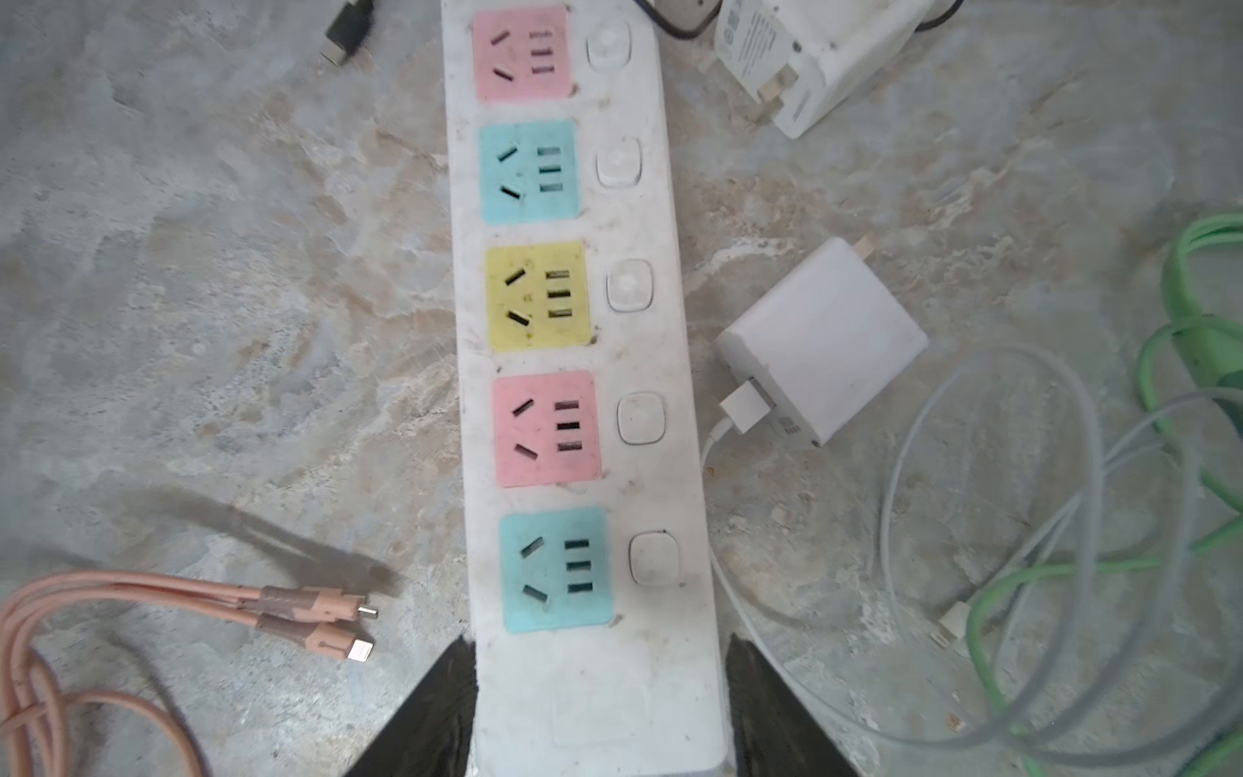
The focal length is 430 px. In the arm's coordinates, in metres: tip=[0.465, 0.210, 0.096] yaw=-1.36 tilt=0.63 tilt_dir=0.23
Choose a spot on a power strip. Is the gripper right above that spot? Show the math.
Power strip: at (593, 613)
Where the gripper would land: (595, 613)
Offset right in the picture ≈ 0.000 m
Offset up in the picture ≈ 0.000 m
Picture right, in the arm's axes = (cos(yaw), sin(yaw)) = (cos(-1.36), sin(-1.36)) = (0.209, -0.978)
Picture up, in the arm's axes = (-sin(yaw), cos(yaw)) = (0.978, 0.209)
Move = offset right · picture right + offset up · picture up = 0.000 · (0.209, -0.978) + 0.000 · (0.978, 0.209) = (0.000, 0.000) m
New position = tip + move = (0.465, 0.210) + (0.000, 0.000) = (0.465, 0.210) m
Distance to move = √(0.000² + 0.000²) = 0.000 m
Lined up (within 0.02 m)? 0.000 < 0.02, so yes
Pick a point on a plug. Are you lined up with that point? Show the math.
Plug: at (351, 25)
Where the gripper would land: (595, 613)
Offset right in the picture ≈ -0.103 m
Offset up in the picture ≈ 0.219 m
Picture right, in the arm's axes = (cos(yaw), sin(yaw)) = (cos(-1.36), sin(-1.36)) = (0.209, -0.978)
Picture up, in the arm's axes = (-sin(yaw), cos(yaw)) = (0.978, 0.209)
Move = offset right · picture right + offset up · picture up = -0.103 · (0.209, -0.978) + 0.219 · (0.978, 0.209) = (0.193, 0.147) m
New position = tip + move = (0.465, 0.210) + (0.193, 0.147) = (0.658, 0.357) m
Distance to move = √(0.193² + 0.147²) = 0.243 m
Lined up (within 0.02 m)? 0.243 ≥ 0.02, so no
